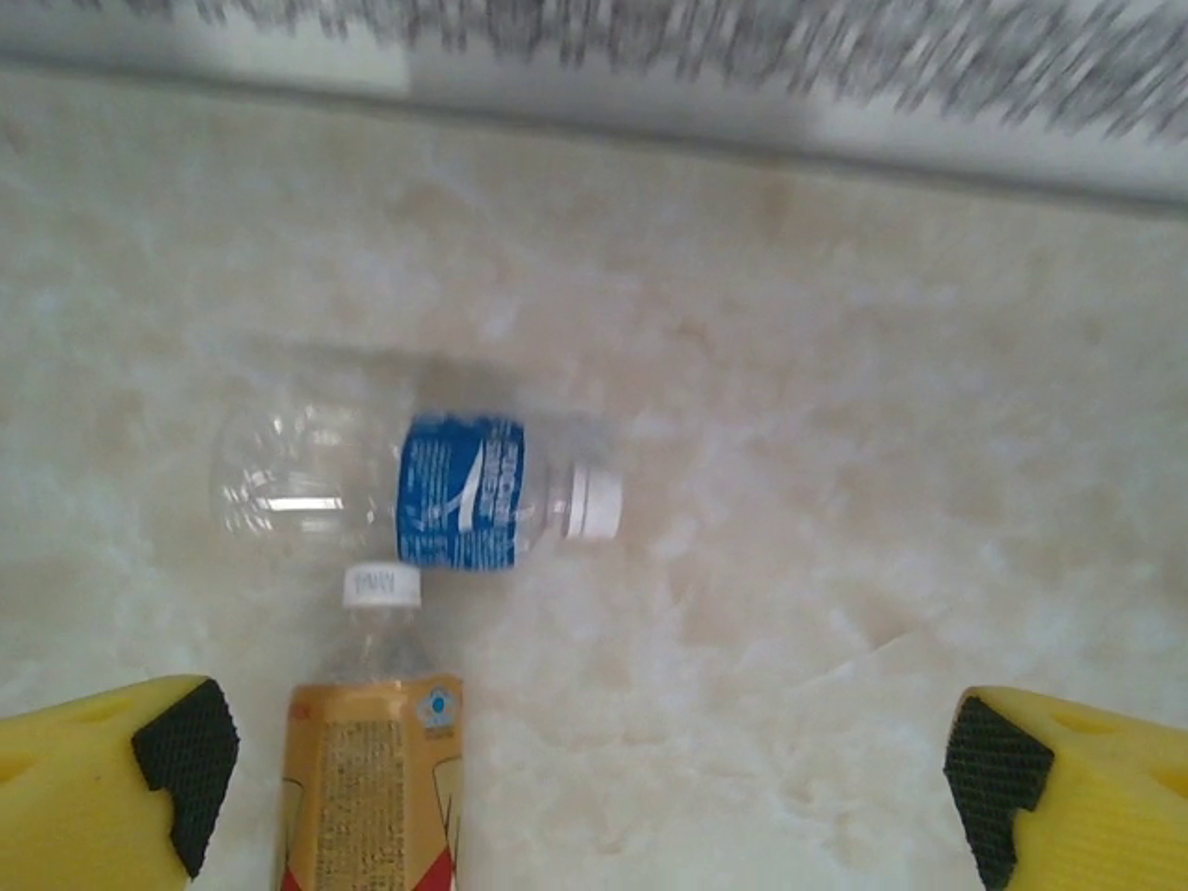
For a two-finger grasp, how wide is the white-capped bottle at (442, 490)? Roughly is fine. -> about 6 cm
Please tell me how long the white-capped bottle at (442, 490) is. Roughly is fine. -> about 19 cm
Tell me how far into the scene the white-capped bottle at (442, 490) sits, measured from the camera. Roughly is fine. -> about 28 cm
